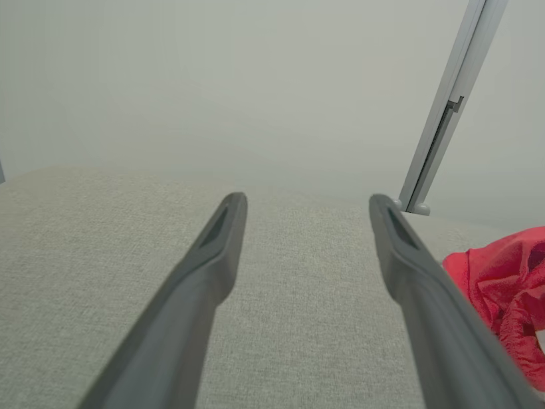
If I'm looking through this camera, how far away is pixel x=364, y=269 in centimetres? Tell me briefly. Close to 32.8 centimetres.
How far away does pixel x=366, y=330 sit from the point where this was shot in centimetres? Tell me briefly. I'd estimate 26.3 centimetres.
depth of pixel x=272, y=290
Use centimetres. Tell me briefly. The depth is 29.3 centimetres.
Is pixel x=262, y=388 less than 10 centimetres from the camera? (Y/N) N.
Determine whether pixel x=512, y=46 is positioned at a distance of less than 30 centimetres from the camera. (Y/N) N.
